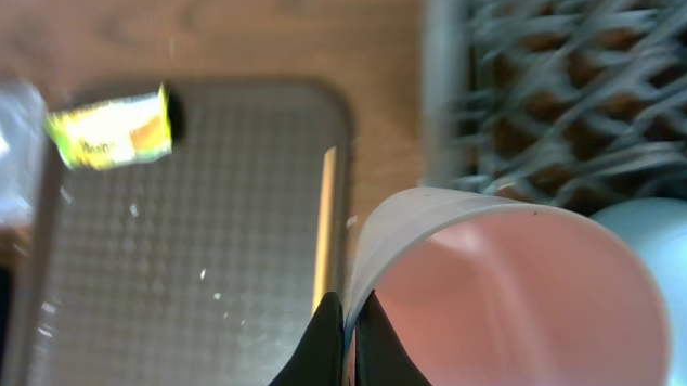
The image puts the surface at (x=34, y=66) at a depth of thirty-seven centimetres.
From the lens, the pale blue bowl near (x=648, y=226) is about nineteen centimetres away.
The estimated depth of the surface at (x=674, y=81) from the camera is twenty-five centimetres.
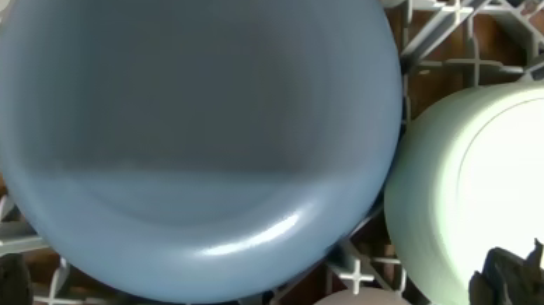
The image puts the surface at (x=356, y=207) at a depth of nineteen centimetres.
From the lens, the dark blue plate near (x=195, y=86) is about eighteen centimetres away.
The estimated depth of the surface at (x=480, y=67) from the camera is twenty-six centimetres.
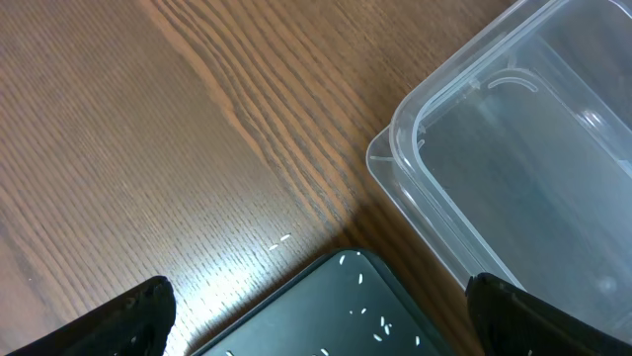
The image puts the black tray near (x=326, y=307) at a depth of twenty-two centimetres.
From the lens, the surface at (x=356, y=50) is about twenty-three centimetres away.
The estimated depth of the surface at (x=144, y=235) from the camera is twenty-three centimetres.
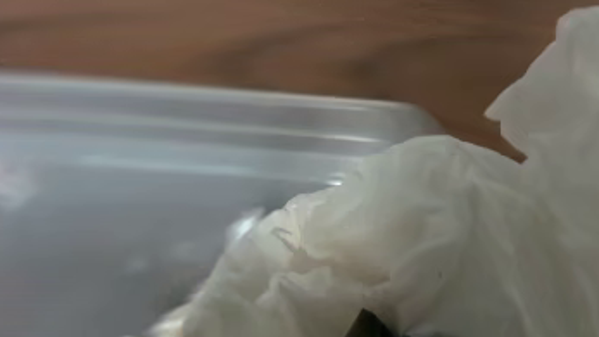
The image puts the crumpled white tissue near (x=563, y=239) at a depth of nine centimetres.
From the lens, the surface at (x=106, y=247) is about thirty-five centimetres away.
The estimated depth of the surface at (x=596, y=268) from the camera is nine centimetres.
